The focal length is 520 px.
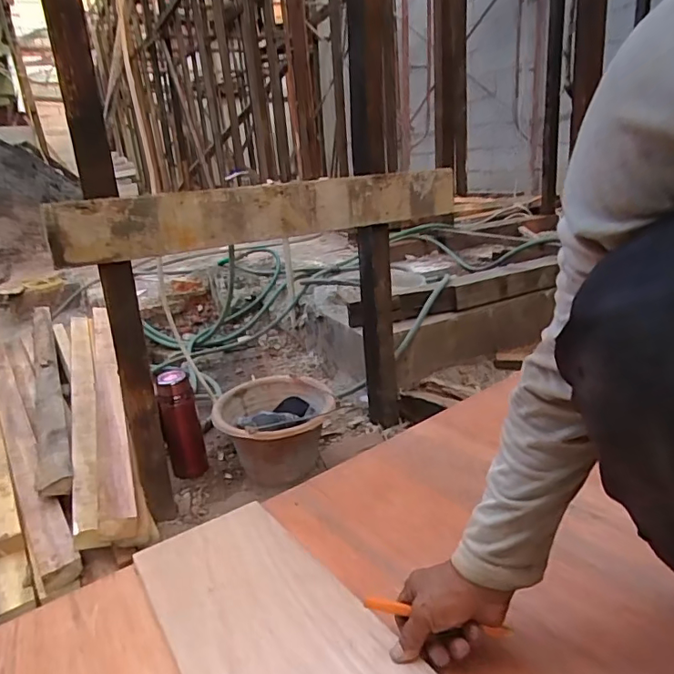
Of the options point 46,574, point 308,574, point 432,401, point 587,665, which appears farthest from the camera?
point 432,401

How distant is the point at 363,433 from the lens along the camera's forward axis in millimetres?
1246

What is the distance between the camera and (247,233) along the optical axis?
91.7 cm

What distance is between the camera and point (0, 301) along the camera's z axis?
2.420 meters

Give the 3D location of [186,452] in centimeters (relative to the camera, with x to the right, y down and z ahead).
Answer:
(-31.8, 24.3, 109.4)

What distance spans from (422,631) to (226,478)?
69.7 centimetres

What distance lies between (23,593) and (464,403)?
822mm

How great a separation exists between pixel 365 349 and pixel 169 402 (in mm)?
485

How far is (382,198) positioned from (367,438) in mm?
540

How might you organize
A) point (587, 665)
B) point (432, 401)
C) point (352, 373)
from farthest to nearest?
point (352, 373) → point (432, 401) → point (587, 665)

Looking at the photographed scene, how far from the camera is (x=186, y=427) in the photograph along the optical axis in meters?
1.093

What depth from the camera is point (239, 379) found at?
1575 millimetres

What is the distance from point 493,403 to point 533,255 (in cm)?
89.9

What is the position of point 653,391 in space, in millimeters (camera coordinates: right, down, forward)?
(119, 20, 195)

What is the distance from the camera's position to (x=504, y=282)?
4.895ft

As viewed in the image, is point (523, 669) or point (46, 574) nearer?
point (523, 669)

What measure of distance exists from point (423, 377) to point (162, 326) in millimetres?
1022

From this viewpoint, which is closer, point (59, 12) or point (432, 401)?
point (59, 12)

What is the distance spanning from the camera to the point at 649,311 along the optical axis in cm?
19.2

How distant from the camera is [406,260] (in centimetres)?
211.9

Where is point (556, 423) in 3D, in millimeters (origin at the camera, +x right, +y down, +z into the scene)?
(187, 74, 440)

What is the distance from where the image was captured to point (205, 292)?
2031 millimetres

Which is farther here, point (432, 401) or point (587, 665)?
point (432, 401)
